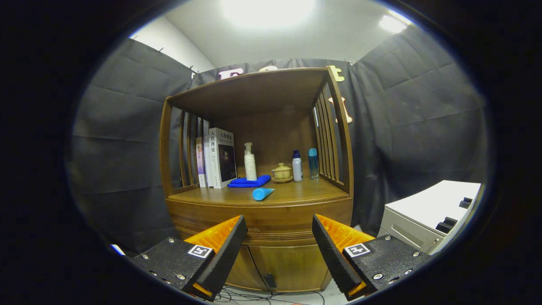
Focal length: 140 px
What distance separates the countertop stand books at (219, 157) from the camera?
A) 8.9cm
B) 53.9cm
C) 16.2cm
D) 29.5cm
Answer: B) 53.9cm
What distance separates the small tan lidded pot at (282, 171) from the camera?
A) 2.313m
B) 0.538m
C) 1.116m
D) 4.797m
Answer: B) 0.538m
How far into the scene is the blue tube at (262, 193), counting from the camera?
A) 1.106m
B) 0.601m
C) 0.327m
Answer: C) 0.327m
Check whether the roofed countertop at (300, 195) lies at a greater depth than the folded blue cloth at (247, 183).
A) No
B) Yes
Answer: A) No
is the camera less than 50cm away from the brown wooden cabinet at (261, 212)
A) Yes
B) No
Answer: A) Yes
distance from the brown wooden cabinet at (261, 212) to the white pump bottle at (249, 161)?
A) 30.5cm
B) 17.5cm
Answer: A) 30.5cm
